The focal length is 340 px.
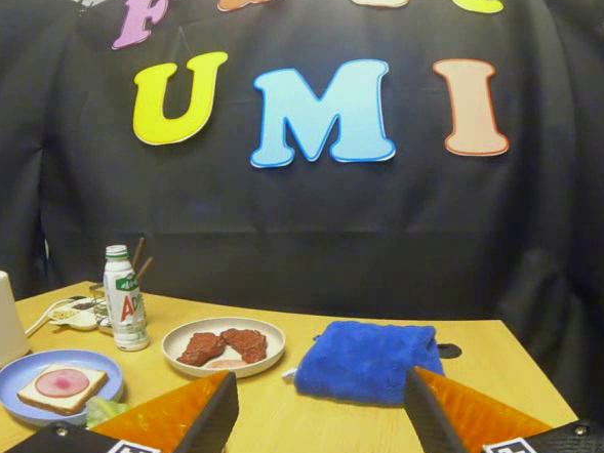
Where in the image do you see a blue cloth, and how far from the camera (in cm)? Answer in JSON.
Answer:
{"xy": [367, 362], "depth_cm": 39.3}

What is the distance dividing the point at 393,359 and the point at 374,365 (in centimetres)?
2.6

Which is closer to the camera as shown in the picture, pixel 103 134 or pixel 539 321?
pixel 539 321

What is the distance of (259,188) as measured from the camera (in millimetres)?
823

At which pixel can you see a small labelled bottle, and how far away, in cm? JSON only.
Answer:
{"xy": [124, 296], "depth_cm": 49.7}

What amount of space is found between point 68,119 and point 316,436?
49.86 inches

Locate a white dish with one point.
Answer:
[224, 366]

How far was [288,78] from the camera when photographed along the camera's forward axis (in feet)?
2.61

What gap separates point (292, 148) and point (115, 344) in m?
0.63

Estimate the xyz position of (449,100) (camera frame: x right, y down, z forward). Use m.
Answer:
(0.358, -0.363, 0.721)

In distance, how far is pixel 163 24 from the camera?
0.88m

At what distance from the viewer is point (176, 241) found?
34.22 inches

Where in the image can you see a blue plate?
(12, 376)

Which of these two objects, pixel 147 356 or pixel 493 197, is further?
pixel 493 197

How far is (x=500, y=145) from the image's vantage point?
0.70 meters

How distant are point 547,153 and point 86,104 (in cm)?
141.7

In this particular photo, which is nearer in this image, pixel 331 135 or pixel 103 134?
pixel 331 135

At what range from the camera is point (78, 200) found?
92.5cm

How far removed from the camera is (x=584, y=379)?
54.3 centimetres

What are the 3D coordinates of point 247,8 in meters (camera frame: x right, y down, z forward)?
(-0.180, -0.777, 0.822)

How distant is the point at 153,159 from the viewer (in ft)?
2.88
